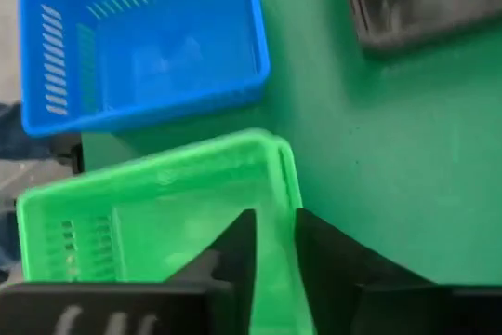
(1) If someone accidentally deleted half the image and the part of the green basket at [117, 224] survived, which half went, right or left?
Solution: right
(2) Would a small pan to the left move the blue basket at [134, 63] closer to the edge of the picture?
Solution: no
